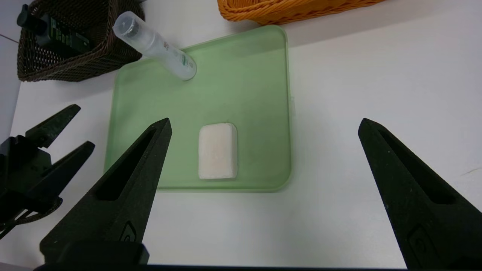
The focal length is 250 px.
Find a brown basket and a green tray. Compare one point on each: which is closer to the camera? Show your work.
Brown basket: at (89, 15), depth ≈ 58.0 cm
Green tray: at (235, 93), depth ≈ 41.5 cm
Comparison: 41.5 < 58.0
Answer: green tray
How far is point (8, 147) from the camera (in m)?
0.286
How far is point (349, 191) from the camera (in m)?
0.315
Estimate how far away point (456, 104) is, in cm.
28.9
